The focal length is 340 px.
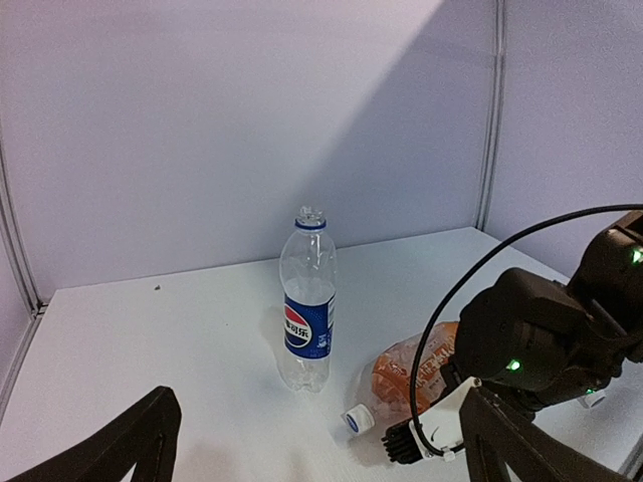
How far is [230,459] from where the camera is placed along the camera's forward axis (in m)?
0.302

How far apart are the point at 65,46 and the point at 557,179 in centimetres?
110.8

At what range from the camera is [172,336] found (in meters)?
0.485

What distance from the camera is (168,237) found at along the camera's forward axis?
0.639 meters

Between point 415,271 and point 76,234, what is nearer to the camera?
point 76,234

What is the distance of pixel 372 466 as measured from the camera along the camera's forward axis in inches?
11.81

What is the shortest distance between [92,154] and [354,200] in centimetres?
56.2

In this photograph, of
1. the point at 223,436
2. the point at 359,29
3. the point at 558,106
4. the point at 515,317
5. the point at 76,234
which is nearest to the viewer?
the point at 515,317

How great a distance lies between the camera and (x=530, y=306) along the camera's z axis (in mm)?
160

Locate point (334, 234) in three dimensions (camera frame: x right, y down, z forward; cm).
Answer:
(3.4, -0.3, 79.4)

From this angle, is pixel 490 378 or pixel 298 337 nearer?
pixel 490 378

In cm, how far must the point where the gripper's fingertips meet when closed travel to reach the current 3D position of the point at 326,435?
30.2

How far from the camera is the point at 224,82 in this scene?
1.880 ft

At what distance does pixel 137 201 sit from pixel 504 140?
3.098 feet

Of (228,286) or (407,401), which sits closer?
(407,401)

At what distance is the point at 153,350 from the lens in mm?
451

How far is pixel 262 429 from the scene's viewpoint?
0.344 m

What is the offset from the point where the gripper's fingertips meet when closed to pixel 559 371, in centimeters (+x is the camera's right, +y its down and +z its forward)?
(14.8, 3.1, 7.2)

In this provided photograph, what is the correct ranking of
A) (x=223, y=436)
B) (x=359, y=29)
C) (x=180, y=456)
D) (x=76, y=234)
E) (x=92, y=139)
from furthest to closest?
(x=359, y=29)
(x=76, y=234)
(x=92, y=139)
(x=223, y=436)
(x=180, y=456)

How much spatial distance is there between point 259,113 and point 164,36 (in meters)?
0.237

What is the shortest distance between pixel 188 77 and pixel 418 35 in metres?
0.520

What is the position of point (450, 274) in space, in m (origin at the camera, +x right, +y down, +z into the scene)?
(0.280, 0.083, 0.692)

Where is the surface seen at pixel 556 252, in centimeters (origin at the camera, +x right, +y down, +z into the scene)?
(61.5, 4.3, 74.4)

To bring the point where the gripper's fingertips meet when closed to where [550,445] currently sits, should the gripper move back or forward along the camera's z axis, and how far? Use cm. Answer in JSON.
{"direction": "back", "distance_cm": 3.7}

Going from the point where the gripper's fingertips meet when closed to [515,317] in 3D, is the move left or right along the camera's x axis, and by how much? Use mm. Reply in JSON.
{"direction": "right", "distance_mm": 108}

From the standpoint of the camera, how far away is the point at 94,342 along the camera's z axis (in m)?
0.447

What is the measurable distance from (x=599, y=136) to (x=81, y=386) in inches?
42.90
